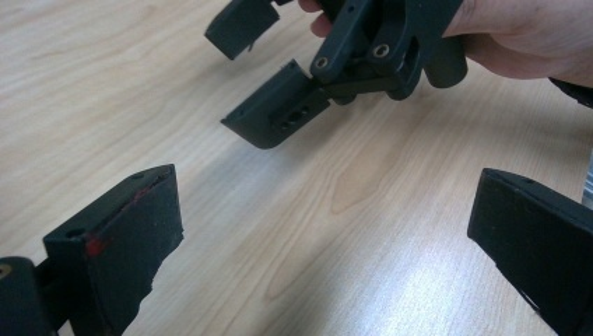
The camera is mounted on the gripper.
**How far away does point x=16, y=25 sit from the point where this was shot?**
The picture puts point x=16, y=25 at a depth of 8.8 in.

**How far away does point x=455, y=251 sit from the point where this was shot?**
Measured from the camera, point x=455, y=251 is 6.8 in away.

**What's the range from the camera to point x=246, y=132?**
In this image, the depth of point x=246, y=132 is roughly 5.0 in.

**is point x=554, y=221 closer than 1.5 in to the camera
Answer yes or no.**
No.

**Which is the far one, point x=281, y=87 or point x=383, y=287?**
Between point x=281, y=87 and point x=383, y=287, the one lying at greater depth is point x=383, y=287.

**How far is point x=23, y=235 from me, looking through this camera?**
The picture puts point x=23, y=235 at a depth of 5.9 in.

